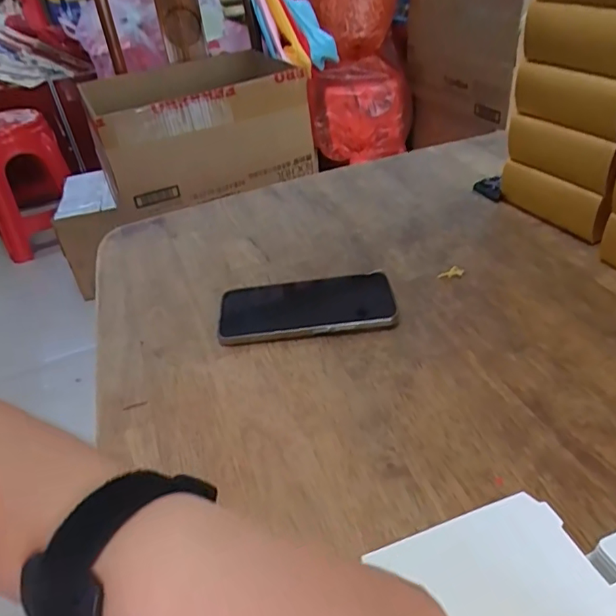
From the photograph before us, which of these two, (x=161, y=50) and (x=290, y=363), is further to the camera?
(x=161, y=50)

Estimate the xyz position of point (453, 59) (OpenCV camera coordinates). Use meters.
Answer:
(0.429, -0.731, 1.535)

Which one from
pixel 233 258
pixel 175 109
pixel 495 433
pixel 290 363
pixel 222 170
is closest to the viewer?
pixel 495 433

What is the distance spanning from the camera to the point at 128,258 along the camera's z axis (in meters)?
0.61

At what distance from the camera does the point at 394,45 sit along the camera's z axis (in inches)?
64.95

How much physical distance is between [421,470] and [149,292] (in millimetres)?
357

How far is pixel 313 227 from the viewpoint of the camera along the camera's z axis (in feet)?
2.06

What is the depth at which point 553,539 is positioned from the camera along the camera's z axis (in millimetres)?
280

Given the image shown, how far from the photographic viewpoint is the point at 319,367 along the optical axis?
0.43 m

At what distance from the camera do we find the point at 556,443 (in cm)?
35.3

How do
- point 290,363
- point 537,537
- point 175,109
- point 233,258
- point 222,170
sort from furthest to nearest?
point 222,170
point 175,109
point 233,258
point 290,363
point 537,537

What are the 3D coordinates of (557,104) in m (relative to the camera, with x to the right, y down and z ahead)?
(0.274, -0.224, 0.575)

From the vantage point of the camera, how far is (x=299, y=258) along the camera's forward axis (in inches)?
22.75

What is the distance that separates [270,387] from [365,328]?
101 millimetres

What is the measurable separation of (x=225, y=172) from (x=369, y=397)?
91.4cm

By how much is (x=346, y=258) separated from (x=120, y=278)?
0.834ft

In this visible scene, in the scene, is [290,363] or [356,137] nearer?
[290,363]

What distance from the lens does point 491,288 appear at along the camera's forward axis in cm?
49.9

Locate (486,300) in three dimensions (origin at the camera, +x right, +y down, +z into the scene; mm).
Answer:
(167, -7, 488)

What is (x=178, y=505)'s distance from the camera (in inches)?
7.40

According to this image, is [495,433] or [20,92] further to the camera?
[20,92]

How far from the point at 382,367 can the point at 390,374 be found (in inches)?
0.41

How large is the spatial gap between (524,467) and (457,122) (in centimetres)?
135.4
